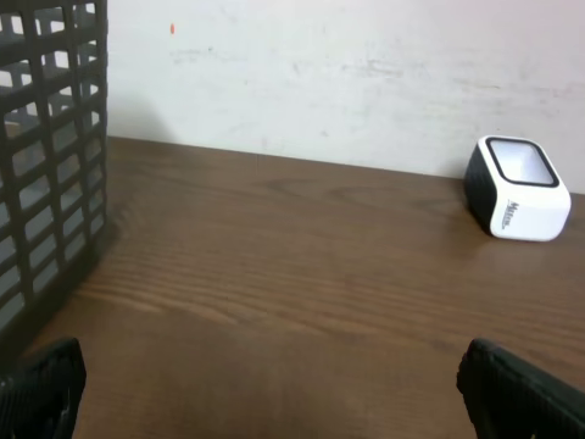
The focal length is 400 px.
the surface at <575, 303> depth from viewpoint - 39 centimeters
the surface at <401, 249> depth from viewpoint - 44 centimeters
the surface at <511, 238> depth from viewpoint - 48 centimeters
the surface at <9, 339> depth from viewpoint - 24 centimeters
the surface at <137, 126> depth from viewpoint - 60 centimeters
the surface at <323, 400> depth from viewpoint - 27 centimeters
